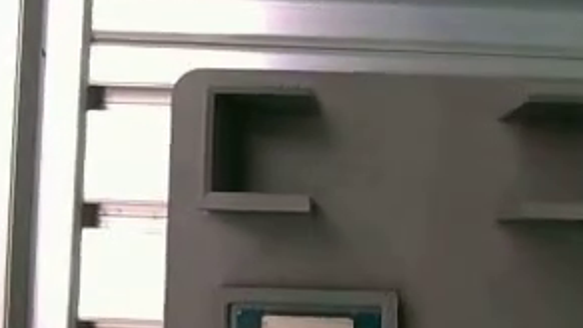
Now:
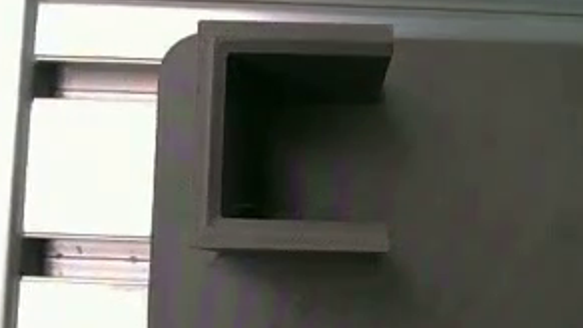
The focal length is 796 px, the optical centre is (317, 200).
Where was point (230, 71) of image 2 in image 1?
[216, 102]
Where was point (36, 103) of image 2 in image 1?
[90, 113]
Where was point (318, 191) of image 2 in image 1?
[275, 172]
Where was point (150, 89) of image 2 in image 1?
[166, 101]
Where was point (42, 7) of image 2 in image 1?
[93, 47]
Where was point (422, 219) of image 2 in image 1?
[342, 190]
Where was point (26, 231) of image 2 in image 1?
[85, 199]
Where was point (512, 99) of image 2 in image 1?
[402, 111]
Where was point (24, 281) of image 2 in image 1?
[84, 232]
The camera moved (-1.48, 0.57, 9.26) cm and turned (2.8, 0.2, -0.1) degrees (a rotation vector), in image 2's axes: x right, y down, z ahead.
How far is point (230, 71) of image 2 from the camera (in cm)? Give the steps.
Match in image 1: (216, 102)
Lens distortion: small
Without the rotation = (216, 102) rotated by (-2.8, -0.2, 0.1) degrees = (214, 141)
Parallax in y = 141 - 71 = 70 px
Pixels from centre = 141 - 200 = -59 px
Depth = (focal length × move down - pixels from centre × move ahead) / parallax = (796 × 0.57 - (-59) × 9.26) / 70 = (453.72 - (-546.34)) / 70 = 1000.06 / 70 = 14.3 cm
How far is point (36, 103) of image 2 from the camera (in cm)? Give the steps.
Match in image 1: (90, 113)
Lens distortion: small
Without the rotation = (90, 113) rotated by (-2.8, -0.2, 0.1) degrees = (88, 152)
Parallax in x = 88 - 36 = 52 px
Pixels from centre = 88 - 317 = -229 px
Depth = (focal length × move right - pixels from centre × move ahead) / parallax = (796 × (-1.48) - (-229) × 9.26) / 52 = (-1178.08 - (-2120.54)) / 52 = 942.46 / 52 = 18.1 cm
